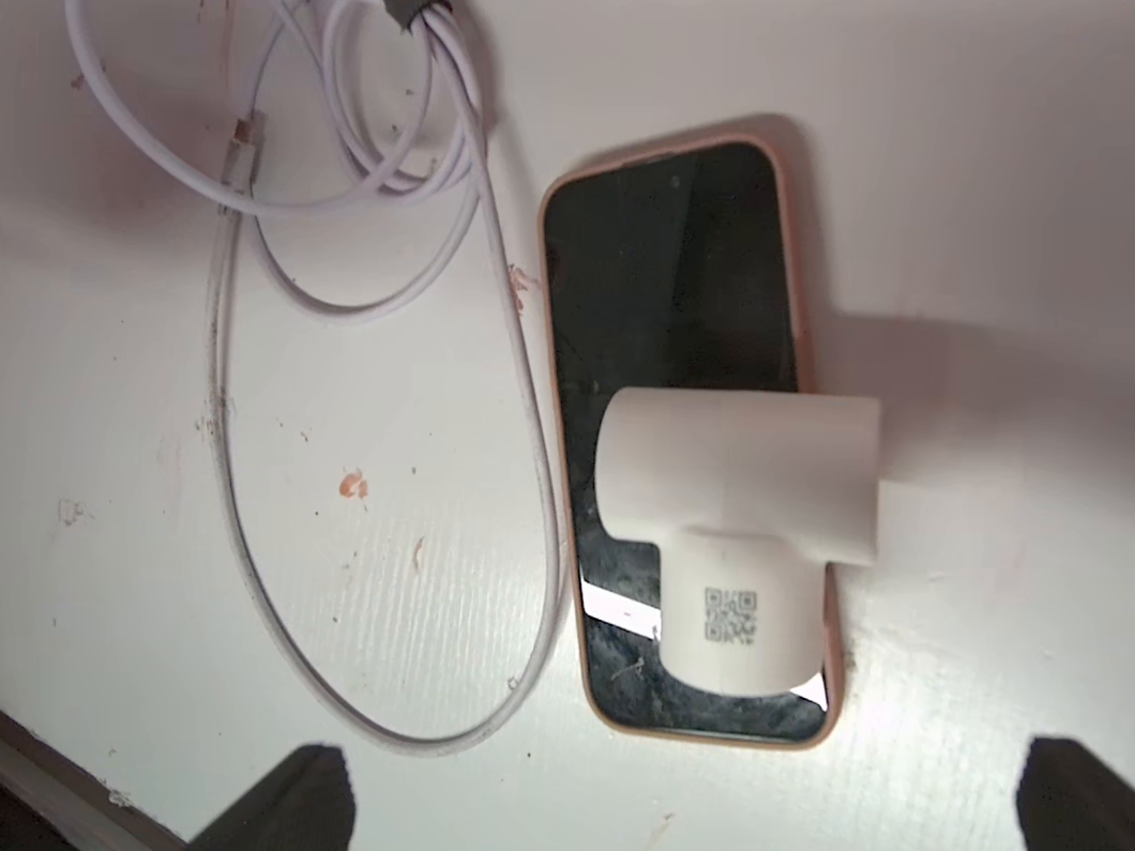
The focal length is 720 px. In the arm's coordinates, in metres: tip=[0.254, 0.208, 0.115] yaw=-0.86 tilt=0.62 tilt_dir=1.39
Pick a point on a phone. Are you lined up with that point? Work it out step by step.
Phone: pixel (669, 274)
Spot straight below the gripper: (806, 634)
Error right in the picture ≈ -0.046 m
Error up in the picture ≈ 0.079 m
Picture right, in the arm's axes = (cos(yaw), sin(yaw)) = (cos(-0.86), sin(-0.86)) = (0.652, -0.758)
Picture up, in the arm's axes = (-sin(yaw), cos(yaw)) = (0.758, 0.652)
Move = error right × picture right + error up × picture up = -0.046 × (0.652, -0.758) + 0.079 × (0.758, 0.652) = (0.030, 0.086) m
New position = tip + move = (0.254, 0.208) + (0.030, 0.086) = (0.284, 0.294) m
Length of the move = √(0.030² + 0.086²) = 0.091 m
Lined up (within 0.02 m)? 0.091 ≥ 0.02, so no
